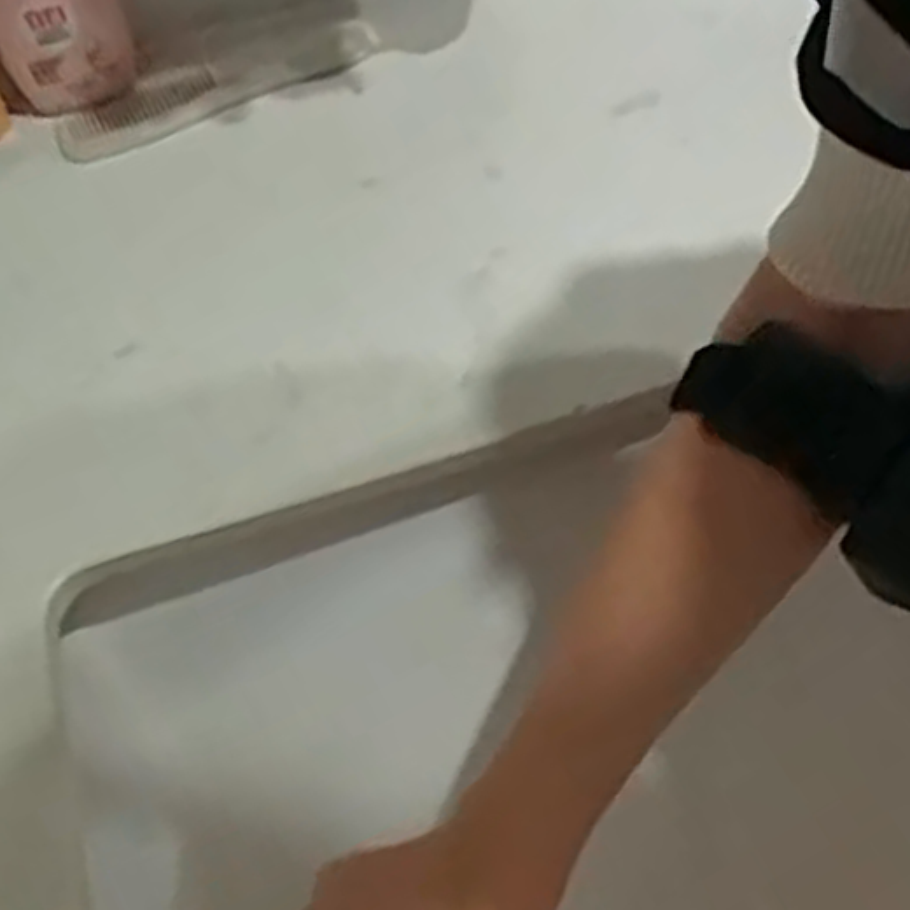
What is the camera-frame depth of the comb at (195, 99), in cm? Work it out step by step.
Edge pixels: (56, 144), (370, 27)
Real span parallel to the image plane ≈ 15.1 cm
Apparent span = sqrt((370 - 56)^2 + (144 - 27)^2) = 335 px
Focal length ≈ 1180 px
Distance from the camera = focal length * real span / apparent span = 1180 * 15.1 / 335 = 53.2 cm
